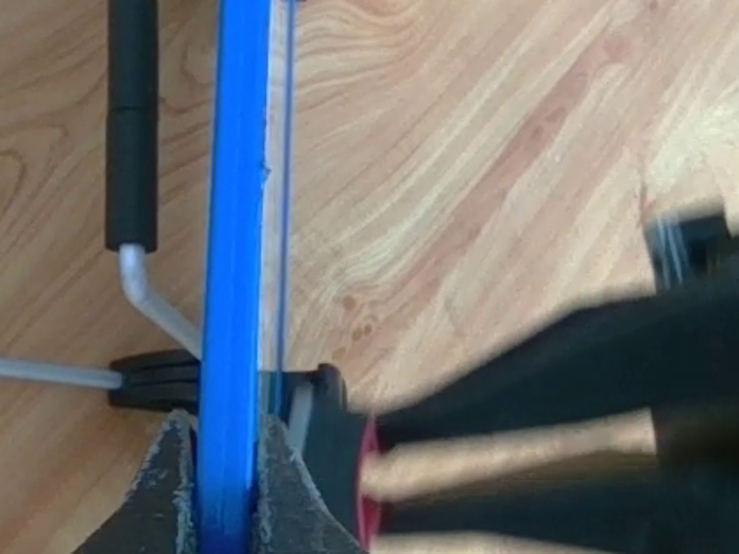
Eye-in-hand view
Q: Where along the depth axis is the spot at x=630, y=161, counting from the camera? Give it in mm.
A: 534 mm.
Q: How far is the spot at x=365, y=233 from where the picture was taken? Give it in mm.
A: 403 mm.
Q: Looking at this photo, what's the depth of the spot at x=410, y=523? Give it in mm.
A: 243 mm.
Q: Tell me how far into the scene the spot at x=355, y=413 sits, measured from the camera. Give it in mm.
A: 236 mm.
Q: How far is the spot at x=355, y=413 away from the spot at x=410, y=523? Give it in mm.
A: 27 mm.
